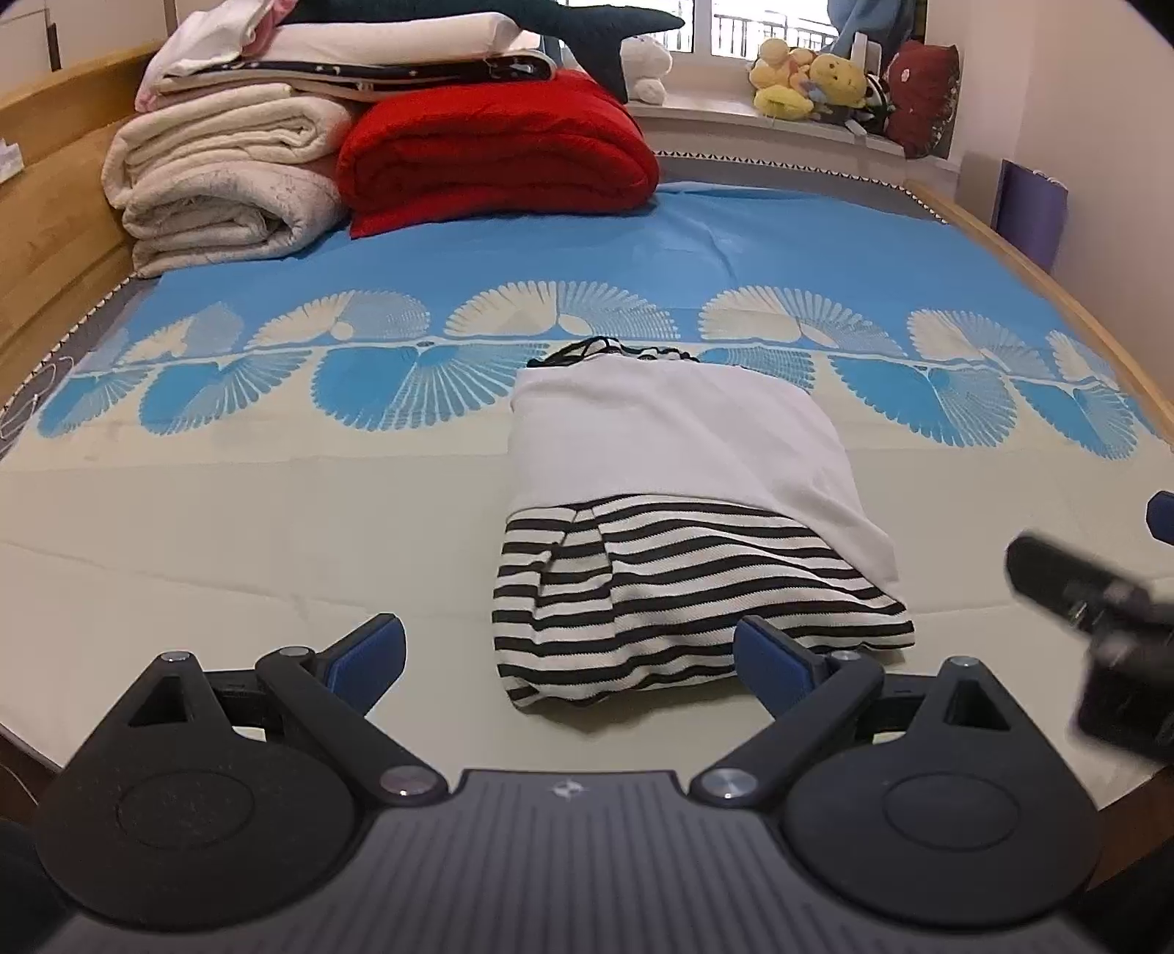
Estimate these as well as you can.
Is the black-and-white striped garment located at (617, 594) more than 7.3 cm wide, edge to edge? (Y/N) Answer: Y
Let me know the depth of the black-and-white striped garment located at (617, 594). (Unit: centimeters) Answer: 30.0 cm, roughly.
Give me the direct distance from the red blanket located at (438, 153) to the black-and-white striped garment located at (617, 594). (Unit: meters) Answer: They're about 0.855 m apart.
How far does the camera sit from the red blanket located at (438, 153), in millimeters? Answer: Roughly 793 mm.
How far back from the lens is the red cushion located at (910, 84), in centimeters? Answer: Somewhere near 99.9 cm.
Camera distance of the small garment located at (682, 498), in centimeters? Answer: That's 34.0 cm.
